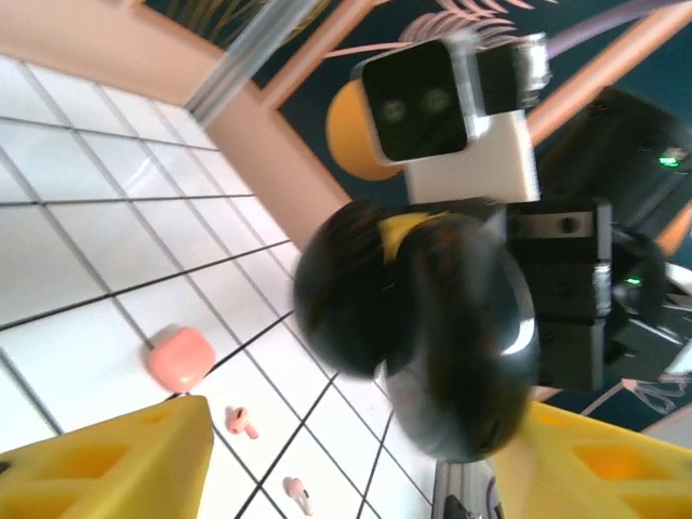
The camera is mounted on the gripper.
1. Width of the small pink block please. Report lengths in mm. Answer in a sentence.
The breadth of the small pink block is about 53 mm.
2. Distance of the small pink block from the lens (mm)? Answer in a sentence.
The small pink block sits 339 mm from the camera.
